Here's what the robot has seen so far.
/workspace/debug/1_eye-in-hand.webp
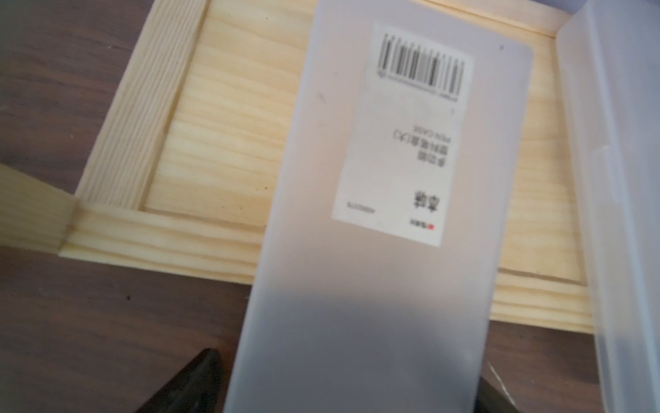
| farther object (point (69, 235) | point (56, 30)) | Point (56, 30) |
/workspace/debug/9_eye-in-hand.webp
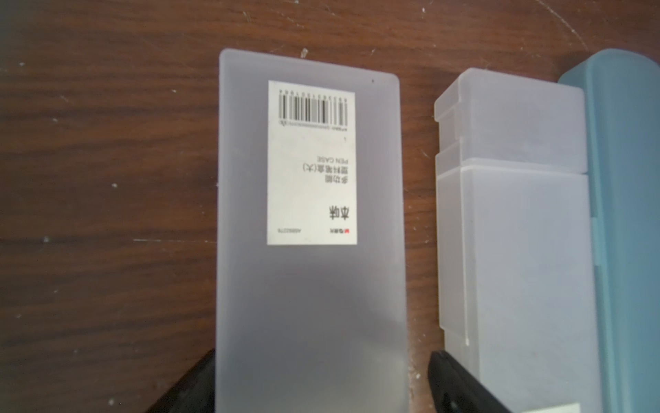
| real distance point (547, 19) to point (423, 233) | 16.8 centimetres |
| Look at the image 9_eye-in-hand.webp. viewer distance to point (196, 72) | 10.4 centimetres |
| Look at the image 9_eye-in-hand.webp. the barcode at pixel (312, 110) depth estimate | 8.6 centimetres |
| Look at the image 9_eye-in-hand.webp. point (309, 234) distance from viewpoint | 8.0 centimetres |
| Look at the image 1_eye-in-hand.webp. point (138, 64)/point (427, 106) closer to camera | Point (427, 106) |
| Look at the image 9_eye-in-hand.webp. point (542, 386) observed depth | 10.8 centimetres |
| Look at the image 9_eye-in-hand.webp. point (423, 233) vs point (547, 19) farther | Point (547, 19) |
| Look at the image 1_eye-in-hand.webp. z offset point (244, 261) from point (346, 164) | 2.7 centimetres |
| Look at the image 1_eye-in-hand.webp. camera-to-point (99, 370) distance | 8.9 centimetres |
